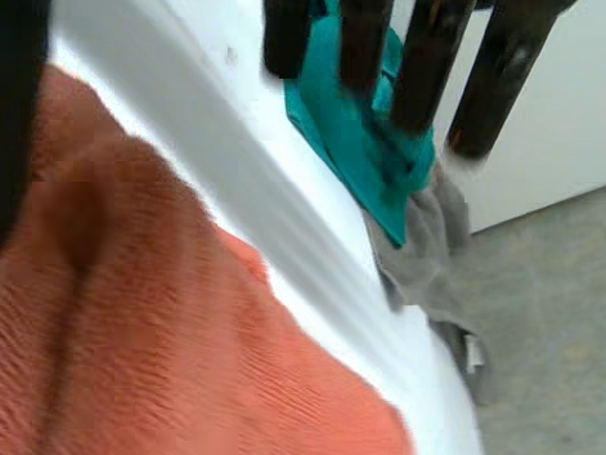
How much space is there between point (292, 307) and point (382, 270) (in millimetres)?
200

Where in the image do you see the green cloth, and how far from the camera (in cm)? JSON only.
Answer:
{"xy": [363, 142], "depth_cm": 50.5}

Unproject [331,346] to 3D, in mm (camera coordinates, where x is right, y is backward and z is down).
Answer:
(19, -343, 80)

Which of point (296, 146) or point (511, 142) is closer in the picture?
point (296, 146)

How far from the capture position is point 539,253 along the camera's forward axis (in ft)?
2.652

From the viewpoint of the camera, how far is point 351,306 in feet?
1.333

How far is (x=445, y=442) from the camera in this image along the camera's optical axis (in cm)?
50.4

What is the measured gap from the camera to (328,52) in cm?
46.8

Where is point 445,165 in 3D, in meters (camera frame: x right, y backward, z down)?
(0.220, -0.799, -0.095)

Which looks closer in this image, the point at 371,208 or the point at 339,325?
the point at 339,325

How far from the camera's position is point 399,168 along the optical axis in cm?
52.0

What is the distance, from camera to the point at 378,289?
0.487 metres

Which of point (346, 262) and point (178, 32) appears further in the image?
point (346, 262)

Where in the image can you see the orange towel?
(152, 386)

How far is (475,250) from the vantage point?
2.870ft

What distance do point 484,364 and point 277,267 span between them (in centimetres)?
51.1

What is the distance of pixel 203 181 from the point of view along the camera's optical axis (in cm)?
28.1

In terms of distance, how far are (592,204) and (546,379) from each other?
301 mm

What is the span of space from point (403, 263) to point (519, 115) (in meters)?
0.335
